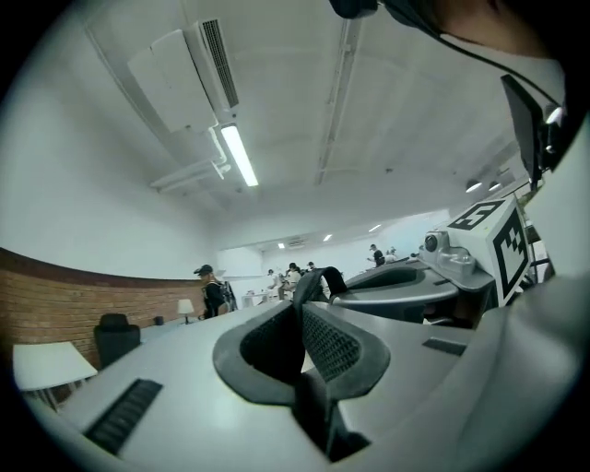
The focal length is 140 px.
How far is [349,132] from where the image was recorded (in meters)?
2.39

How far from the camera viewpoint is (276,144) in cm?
234.6

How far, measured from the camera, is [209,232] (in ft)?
10.13

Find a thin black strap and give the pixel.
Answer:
(316, 276)

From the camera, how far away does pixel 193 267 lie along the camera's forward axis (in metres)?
2.35

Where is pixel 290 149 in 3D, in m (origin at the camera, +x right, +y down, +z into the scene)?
(-0.121, -1.692, 2.535)

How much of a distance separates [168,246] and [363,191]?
4776 mm

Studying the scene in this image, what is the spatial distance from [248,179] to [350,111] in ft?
7.30

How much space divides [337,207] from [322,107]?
2477 mm

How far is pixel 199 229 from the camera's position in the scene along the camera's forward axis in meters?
2.72

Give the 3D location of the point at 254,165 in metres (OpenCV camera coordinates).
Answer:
(-0.891, -1.465, 2.719)

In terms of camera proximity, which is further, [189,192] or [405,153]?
[405,153]

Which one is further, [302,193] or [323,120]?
[302,193]

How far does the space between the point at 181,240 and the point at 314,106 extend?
3.22 meters

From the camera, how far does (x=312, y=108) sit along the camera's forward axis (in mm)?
1750

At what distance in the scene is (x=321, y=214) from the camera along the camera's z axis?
3666mm

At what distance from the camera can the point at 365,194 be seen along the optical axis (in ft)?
12.42

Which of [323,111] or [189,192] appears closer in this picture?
[323,111]
